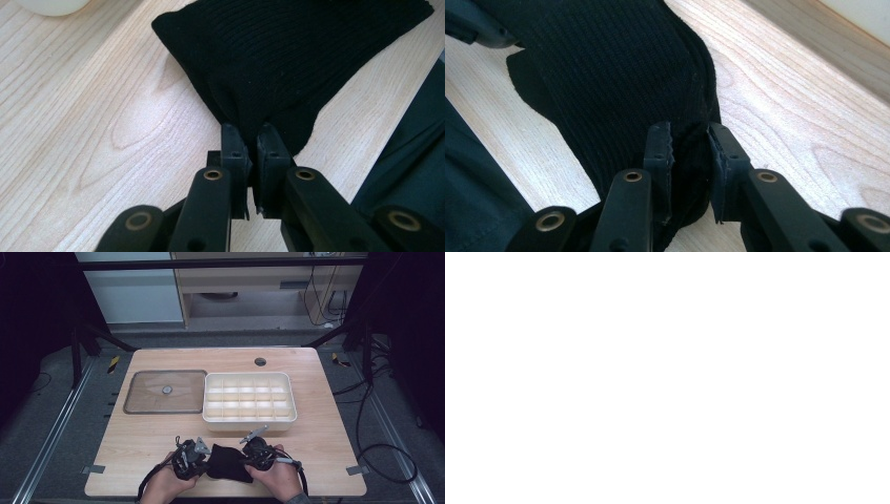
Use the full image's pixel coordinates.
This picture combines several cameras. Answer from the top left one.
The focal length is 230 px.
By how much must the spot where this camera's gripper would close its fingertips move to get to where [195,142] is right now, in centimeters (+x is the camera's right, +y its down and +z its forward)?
(-2.5, 0.2, 1.9)

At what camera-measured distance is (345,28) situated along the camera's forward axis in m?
0.130

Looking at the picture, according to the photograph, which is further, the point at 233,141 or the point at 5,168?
the point at 5,168

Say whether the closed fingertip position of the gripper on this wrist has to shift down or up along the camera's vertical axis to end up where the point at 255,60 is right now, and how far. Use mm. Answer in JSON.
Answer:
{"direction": "up", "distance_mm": 36}

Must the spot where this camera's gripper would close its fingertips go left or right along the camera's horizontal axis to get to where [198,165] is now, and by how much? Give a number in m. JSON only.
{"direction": "left", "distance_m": 0.024}

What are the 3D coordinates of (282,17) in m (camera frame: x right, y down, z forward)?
(0.032, -0.058, 0.121)

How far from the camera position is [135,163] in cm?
12.9

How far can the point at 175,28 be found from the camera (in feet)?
0.318

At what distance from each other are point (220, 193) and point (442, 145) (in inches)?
9.57

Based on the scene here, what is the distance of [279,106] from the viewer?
0.105 m

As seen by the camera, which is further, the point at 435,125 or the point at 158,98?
the point at 435,125

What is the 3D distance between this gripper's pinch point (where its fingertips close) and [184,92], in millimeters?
49

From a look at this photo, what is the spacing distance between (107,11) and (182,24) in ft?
0.255

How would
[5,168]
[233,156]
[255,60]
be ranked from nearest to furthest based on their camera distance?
[233,156], [255,60], [5,168]

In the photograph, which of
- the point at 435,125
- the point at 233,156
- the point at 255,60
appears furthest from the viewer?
the point at 435,125

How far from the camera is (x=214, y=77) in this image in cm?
9.6

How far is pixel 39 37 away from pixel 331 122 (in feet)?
0.607

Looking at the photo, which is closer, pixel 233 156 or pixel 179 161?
pixel 233 156

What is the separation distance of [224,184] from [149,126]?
8.0 cm

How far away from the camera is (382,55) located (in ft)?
0.483

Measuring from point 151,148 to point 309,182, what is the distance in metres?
0.092

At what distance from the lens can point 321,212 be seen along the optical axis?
2.17 inches

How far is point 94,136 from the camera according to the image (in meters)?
0.130

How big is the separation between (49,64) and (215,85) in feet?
0.360

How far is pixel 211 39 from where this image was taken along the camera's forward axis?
0.098 m

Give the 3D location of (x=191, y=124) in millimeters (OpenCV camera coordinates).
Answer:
(-18, -1, 134)

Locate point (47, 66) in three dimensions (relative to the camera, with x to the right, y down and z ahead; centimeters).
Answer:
(-10.5, -3.6, 13.5)
